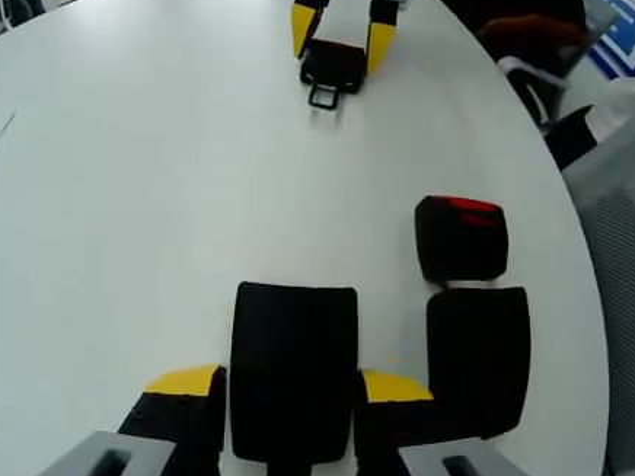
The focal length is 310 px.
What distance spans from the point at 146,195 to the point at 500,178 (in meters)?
0.246

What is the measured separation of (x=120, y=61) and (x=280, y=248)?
26.3cm

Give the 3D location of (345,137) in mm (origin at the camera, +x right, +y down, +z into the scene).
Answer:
(20, -67, 199)

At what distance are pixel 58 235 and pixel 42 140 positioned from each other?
0.112 metres

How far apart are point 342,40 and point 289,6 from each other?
0.356ft

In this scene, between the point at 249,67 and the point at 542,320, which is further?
the point at 249,67

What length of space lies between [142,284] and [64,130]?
16.9cm

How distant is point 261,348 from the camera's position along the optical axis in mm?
108

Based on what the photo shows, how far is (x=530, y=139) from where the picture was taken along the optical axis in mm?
236

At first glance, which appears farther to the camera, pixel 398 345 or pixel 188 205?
pixel 188 205

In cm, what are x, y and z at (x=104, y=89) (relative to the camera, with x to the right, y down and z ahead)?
(-19.0, -13.4, 20.5)

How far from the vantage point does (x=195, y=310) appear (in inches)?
5.43

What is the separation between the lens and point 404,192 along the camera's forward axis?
18.4 cm

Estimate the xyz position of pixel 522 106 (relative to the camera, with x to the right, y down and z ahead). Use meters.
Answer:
(0.228, -0.137, 0.261)

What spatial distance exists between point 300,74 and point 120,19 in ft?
1.030

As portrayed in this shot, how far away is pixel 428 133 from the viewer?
0.213 metres

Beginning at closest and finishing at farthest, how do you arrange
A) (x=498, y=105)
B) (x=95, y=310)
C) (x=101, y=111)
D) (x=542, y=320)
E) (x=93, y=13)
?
(x=95, y=310) < (x=542, y=320) < (x=101, y=111) < (x=498, y=105) < (x=93, y=13)

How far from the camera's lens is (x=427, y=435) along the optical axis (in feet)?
0.211

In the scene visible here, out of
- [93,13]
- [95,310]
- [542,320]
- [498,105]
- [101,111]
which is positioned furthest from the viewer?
[93,13]

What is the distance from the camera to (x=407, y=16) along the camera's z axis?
0.328 metres

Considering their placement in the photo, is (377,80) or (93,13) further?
(93,13)

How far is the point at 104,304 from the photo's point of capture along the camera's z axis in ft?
0.428

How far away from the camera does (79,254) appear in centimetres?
14.0
